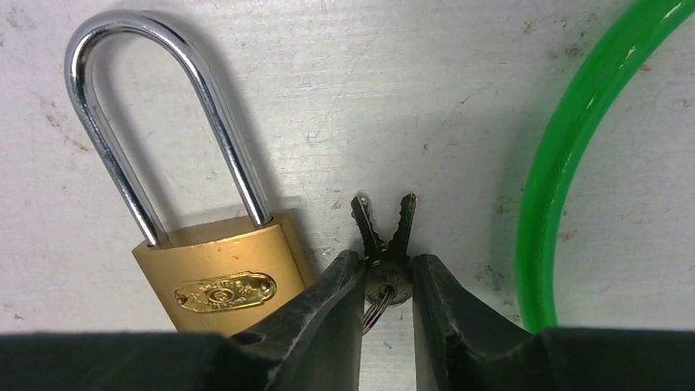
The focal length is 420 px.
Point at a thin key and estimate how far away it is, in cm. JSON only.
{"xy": [373, 243], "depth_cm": 14.6}
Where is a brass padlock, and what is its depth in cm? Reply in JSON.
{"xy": [225, 267], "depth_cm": 14.0}
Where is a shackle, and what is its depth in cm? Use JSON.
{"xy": [119, 21], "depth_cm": 11.5}
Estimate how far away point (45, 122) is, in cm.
13.7
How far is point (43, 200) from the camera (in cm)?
15.1
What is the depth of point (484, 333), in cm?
7.4
